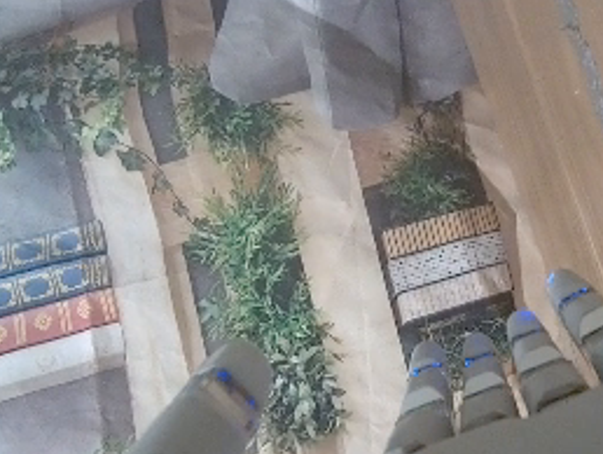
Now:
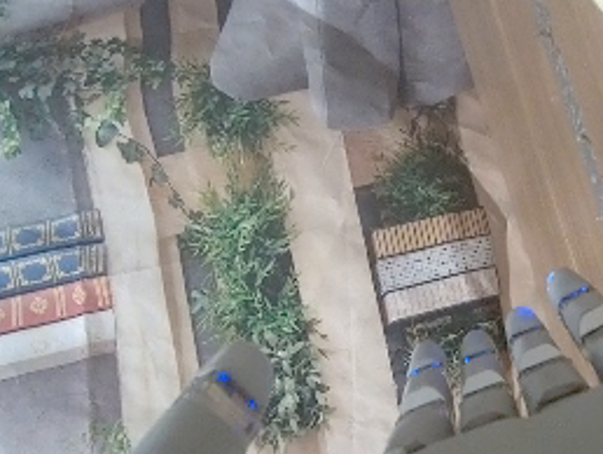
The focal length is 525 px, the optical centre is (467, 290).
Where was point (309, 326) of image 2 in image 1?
[322, 330]
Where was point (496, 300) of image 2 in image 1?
[510, 296]
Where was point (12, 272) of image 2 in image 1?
[14, 288]
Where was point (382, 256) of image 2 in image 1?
[393, 256]
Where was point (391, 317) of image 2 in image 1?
[405, 317]
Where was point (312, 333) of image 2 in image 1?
[325, 337]
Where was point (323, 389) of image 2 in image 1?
[339, 393]
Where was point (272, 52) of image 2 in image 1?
[271, 53]
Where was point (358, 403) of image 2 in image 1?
[375, 406]
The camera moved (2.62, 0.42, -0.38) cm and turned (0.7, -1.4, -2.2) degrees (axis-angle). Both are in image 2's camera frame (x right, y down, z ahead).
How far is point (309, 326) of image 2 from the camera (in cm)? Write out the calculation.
Same point in image 1: (322, 330)
Lens distortion: small
Without the rotation = (322, 330) rotated by (-0.7, 1.4, 2.2) degrees = (334, 331)
Disparity in x = 334 − 309 = 25 px
Pixels from centre = 334 − 467 = -133 px
Depth = (focal length × move right − pixels from centre × move ahead) / disparity = (525 × 2.62 − (-133) × (-0.38)) / 25 = (1375.5 − 50.54) / 25 = 1324.96 / 25 = 53.0 cm
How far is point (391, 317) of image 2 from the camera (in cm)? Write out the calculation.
Same point in image 1: (405, 317)
Lens distortion: small
Without the rotation = (405, 317) rotated by (-0.7, 1.4, 2.2) degrees = (417, 321)
Disparity in x = 417 − 391 = 26 px
Pixels from centre = 417 − 467 = -50 px
Depth = (focal length × move right − pixels from centre × move ahead) / disparity = (525 × 2.62 − (-50) × (-0.38)) / 26 = (1375.5 − 19) / 26 = 1356.5 / 26 = 52.2 cm
